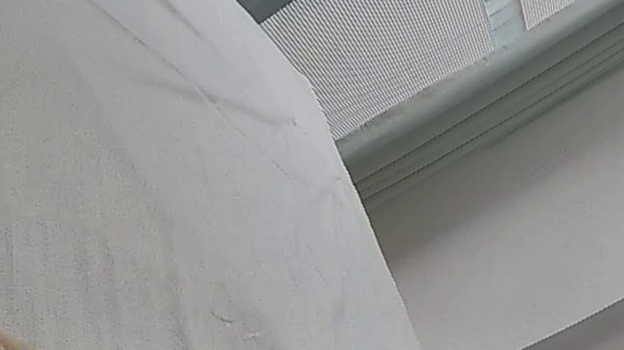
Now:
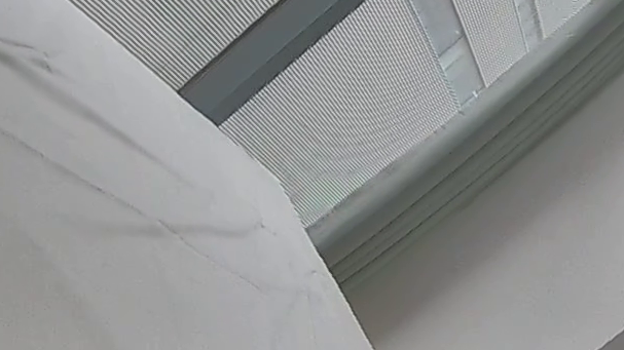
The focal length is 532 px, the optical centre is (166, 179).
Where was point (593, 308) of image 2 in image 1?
[603, 268]
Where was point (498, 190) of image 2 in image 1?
[525, 136]
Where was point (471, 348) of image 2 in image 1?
[476, 289]
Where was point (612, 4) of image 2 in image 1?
out of view
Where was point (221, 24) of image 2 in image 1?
out of view
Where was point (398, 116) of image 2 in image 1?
[437, 44]
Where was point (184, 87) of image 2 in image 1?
out of view
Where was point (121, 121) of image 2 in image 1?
out of view
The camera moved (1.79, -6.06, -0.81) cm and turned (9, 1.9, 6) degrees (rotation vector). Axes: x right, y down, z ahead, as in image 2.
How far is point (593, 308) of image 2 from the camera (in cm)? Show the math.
In image 1: (603, 268)
Lens distortion: too large to triangulate
Depth ≈ 154.0 cm
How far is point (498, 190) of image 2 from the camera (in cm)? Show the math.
In image 1: (525, 136)
Lens distortion: too large to triangulate
Depth ≈ 186.8 cm
